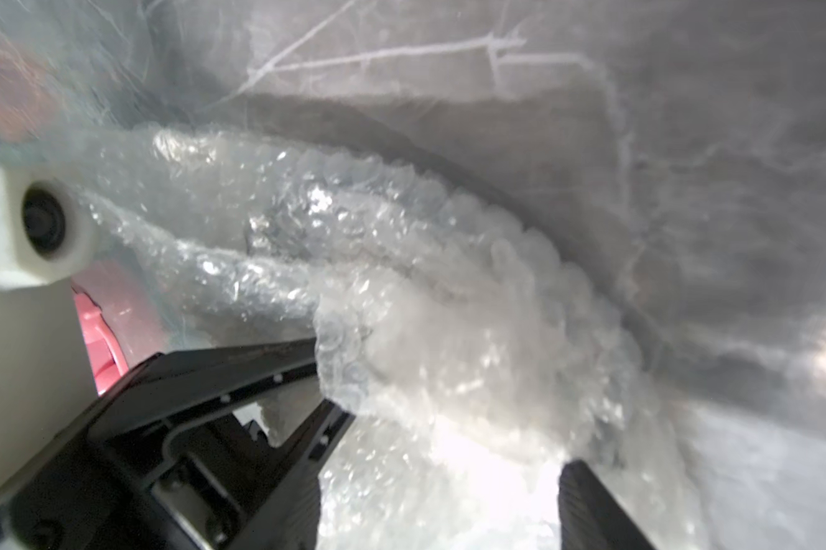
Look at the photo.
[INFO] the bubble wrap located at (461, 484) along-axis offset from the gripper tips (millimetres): 29
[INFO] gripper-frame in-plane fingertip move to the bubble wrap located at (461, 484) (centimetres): 1.5 to the right, 3.8 down
